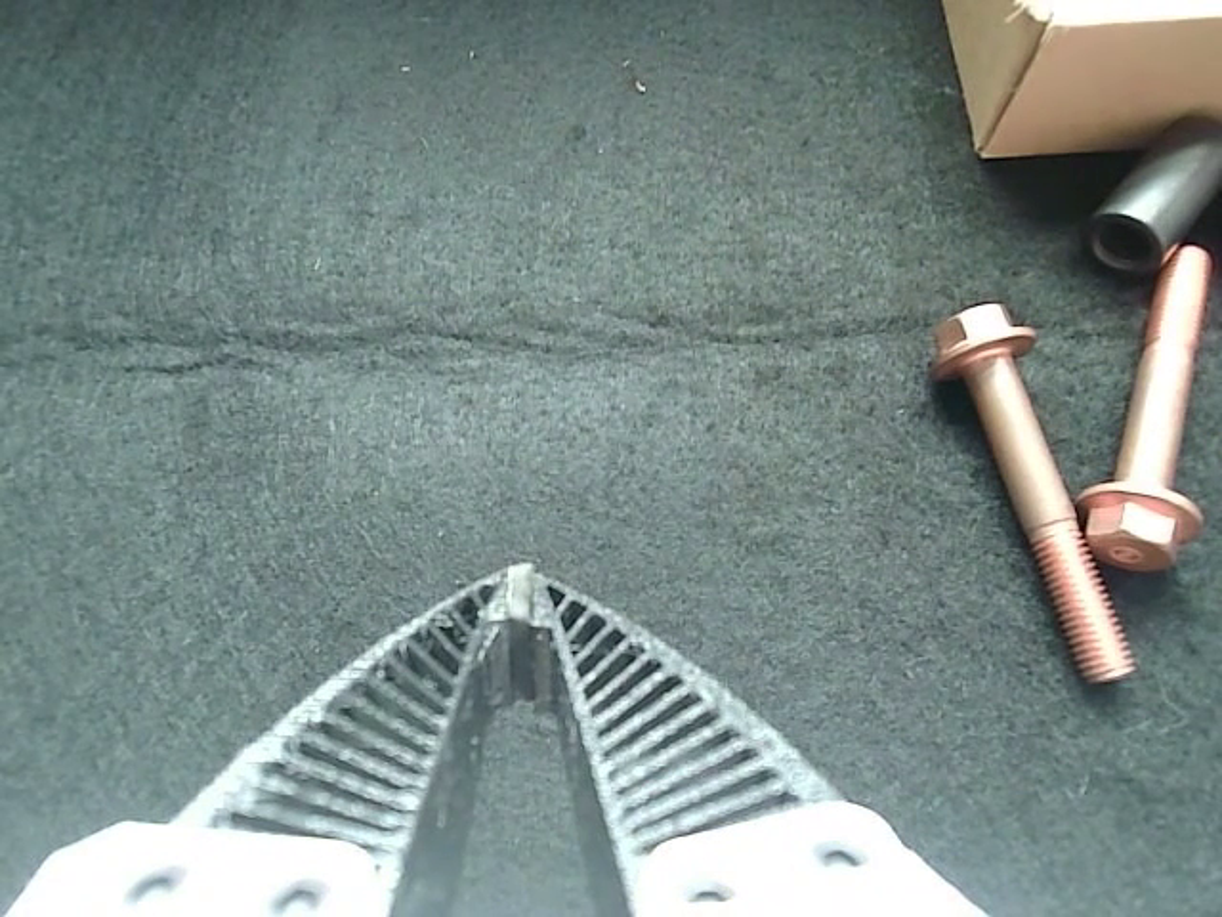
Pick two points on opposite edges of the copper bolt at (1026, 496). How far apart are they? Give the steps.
Real size ≈ 7.3 cm
Endpoints: (970, 309), (1078, 671)
Apparent size = √((1078 - 970)² + (671 - 309)²) = 378 px
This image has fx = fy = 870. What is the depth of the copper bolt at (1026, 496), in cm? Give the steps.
Distance = focal length · real size / apparent size = 870 · 7.3 / 378 = 16.8 cm
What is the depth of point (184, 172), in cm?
21.0
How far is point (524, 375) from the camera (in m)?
0.188
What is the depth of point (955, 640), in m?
0.164
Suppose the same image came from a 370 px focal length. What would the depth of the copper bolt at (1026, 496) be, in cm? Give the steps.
Distance = focal length · real size / apparent size = 370 · 7.3 / 378 = 7.1 cm
